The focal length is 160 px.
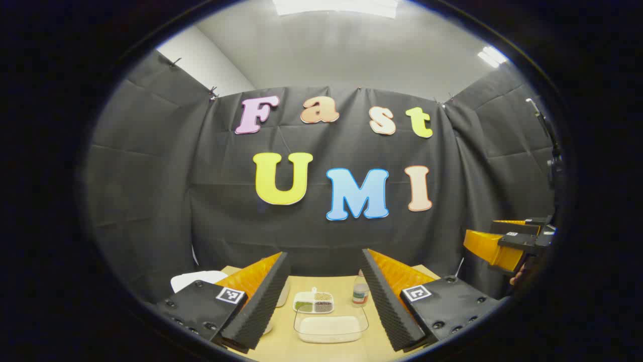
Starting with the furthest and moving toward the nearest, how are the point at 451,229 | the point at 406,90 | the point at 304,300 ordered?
the point at 406,90 > the point at 451,229 > the point at 304,300

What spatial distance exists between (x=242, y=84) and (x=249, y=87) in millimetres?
237

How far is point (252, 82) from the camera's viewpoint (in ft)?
6.96

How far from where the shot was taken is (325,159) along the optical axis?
0.90m

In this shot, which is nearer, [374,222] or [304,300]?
[304,300]

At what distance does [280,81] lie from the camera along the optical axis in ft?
7.10

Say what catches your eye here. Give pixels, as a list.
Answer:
- rice tray (330, 327)

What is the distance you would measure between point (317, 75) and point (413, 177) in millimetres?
2338

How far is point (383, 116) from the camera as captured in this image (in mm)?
943

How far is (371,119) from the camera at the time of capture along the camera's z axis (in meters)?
0.94

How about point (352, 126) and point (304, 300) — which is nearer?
point (304, 300)

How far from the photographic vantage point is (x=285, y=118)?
3.054ft

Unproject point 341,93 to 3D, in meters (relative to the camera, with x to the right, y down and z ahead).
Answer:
(0.131, -0.709, 0.950)

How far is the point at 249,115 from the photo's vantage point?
925 mm

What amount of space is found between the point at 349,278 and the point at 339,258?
0.16 m

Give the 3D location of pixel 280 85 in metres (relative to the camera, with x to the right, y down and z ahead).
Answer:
(-0.745, -1.948, 2.252)

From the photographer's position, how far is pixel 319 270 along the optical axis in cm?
82.3

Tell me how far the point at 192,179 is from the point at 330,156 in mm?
954
